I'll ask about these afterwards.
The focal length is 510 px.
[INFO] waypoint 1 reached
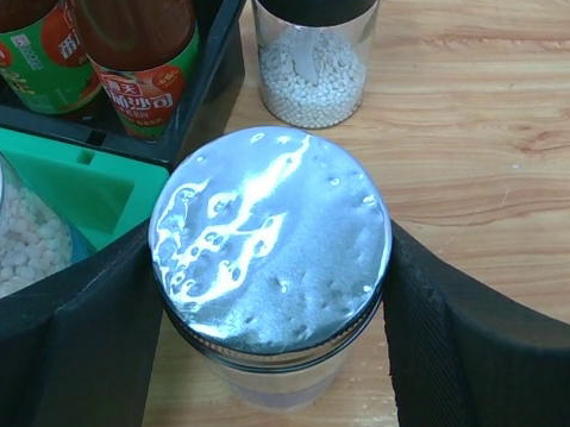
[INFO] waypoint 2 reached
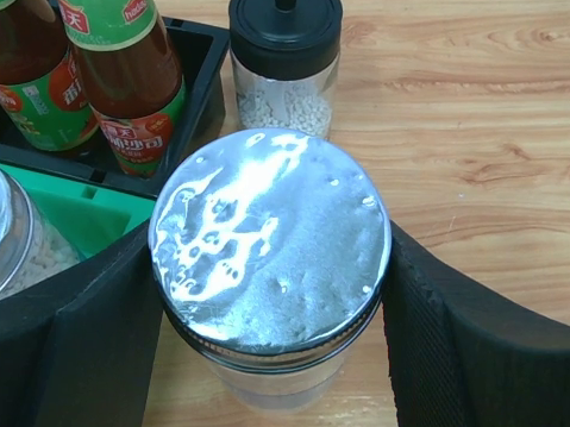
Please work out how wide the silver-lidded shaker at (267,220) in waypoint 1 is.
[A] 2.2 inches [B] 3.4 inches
A

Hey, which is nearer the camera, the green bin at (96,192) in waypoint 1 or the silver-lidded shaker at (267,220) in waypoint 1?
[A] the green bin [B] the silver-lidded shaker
B

